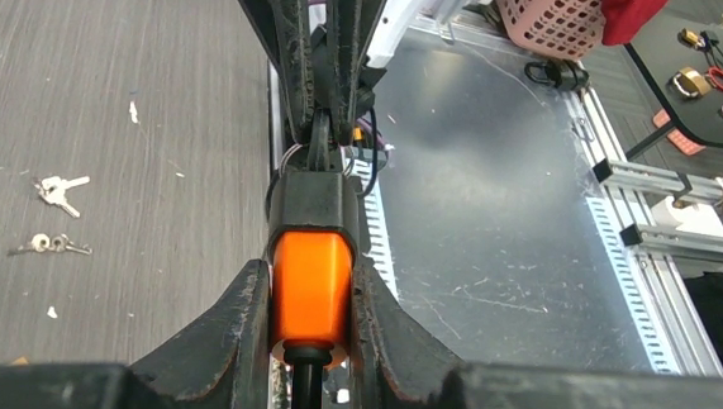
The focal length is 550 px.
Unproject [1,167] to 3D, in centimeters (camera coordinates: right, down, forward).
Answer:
(-33.3, -3.4, 47.6)

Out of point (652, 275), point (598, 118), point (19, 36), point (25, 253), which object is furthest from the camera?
point (598, 118)

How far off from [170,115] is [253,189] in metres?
0.12

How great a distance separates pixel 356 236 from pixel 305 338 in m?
0.03

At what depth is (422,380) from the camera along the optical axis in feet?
0.24

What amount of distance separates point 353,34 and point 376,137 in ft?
1.81

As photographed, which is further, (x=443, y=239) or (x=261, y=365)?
(x=443, y=239)

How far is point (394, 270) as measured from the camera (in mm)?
603

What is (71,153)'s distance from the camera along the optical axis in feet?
1.69

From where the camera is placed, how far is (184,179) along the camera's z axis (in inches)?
21.77

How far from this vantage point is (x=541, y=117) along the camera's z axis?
0.88 metres

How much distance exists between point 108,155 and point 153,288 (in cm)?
15.1

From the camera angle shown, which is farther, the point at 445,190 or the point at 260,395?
the point at 445,190

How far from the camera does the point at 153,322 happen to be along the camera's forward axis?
463 millimetres

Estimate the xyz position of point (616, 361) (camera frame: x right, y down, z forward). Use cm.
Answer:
(29.6, 18.4, 66.5)

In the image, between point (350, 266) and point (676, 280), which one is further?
point (676, 280)

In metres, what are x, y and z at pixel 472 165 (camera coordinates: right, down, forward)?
(0.147, -0.053, 0.751)

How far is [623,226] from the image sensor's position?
0.81 m

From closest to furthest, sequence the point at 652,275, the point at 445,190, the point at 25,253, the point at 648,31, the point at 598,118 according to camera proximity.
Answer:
1. the point at 25,253
2. the point at 445,190
3. the point at 652,275
4. the point at 598,118
5. the point at 648,31

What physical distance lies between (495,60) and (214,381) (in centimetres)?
91.4

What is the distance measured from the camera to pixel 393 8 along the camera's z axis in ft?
1.64

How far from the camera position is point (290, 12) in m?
0.14

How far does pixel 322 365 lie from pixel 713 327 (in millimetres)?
1068
